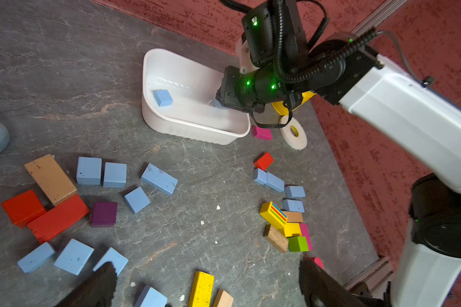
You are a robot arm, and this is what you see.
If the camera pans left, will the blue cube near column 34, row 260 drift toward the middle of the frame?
yes
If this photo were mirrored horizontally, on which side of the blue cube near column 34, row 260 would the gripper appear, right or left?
left
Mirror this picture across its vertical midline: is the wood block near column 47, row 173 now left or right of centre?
right
